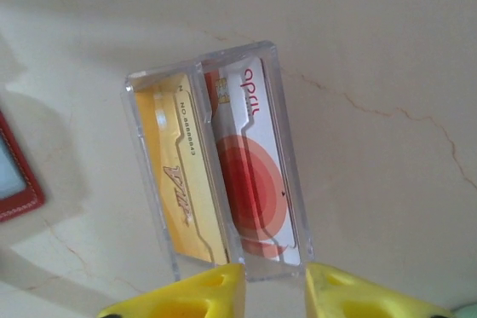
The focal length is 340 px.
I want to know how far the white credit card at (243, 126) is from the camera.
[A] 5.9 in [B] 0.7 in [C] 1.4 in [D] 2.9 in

[A]

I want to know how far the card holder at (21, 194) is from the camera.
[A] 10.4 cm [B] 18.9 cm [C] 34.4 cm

[B]

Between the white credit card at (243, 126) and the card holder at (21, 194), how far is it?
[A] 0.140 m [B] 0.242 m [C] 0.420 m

[A]

